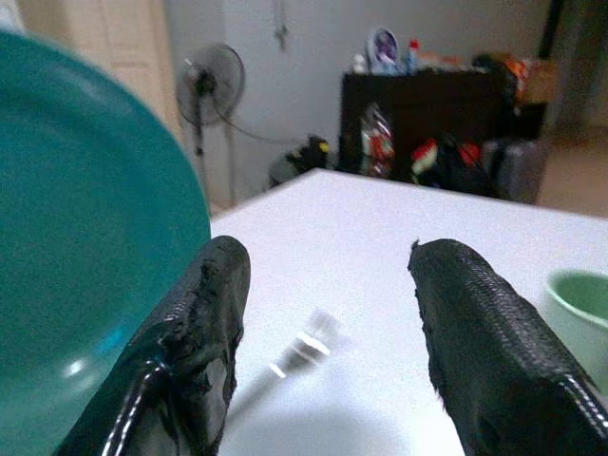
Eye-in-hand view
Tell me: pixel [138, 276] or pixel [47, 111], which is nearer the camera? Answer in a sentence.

Pixel [47, 111] is closer.

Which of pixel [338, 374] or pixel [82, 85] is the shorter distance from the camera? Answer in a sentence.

Pixel [82, 85] is closer to the camera.

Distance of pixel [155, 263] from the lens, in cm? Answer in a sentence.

That's 21.2 centimetres.

